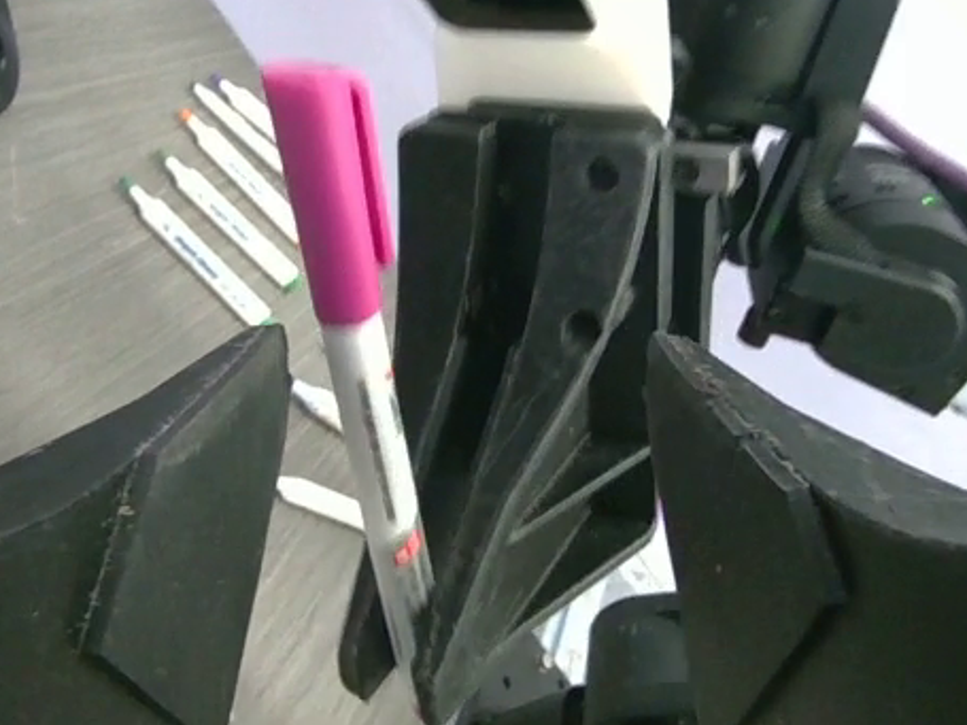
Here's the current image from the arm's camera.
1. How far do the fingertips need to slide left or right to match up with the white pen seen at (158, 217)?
left 16.9 centimeters
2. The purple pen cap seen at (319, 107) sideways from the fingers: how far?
left 2.0 centimeters
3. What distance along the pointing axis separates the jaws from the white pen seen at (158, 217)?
around 24.5 centimeters
